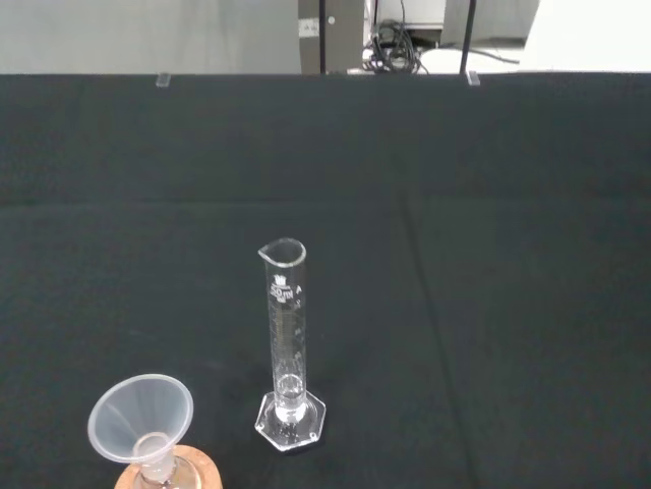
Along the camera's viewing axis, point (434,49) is 2.848m out.
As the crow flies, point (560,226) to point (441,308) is 0.206m.
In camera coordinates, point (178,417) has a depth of 0.400m.
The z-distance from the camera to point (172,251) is 0.689m.
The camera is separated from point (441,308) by 0.633m.
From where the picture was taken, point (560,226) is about 0.735m away.
